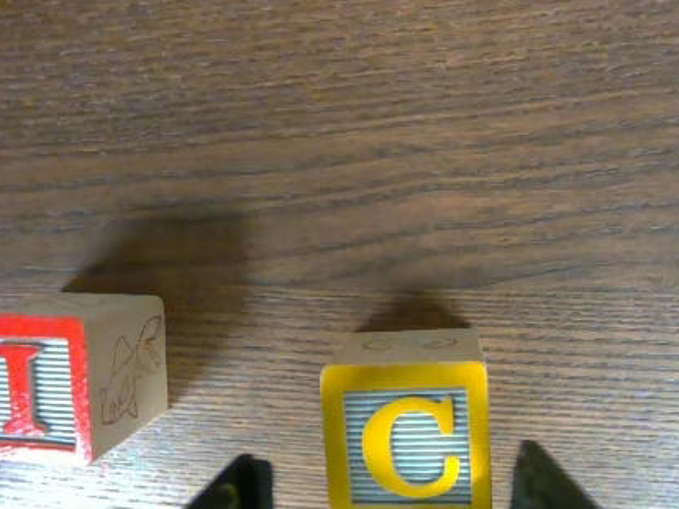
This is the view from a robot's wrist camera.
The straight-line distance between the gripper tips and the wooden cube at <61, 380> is 6 centimeters.
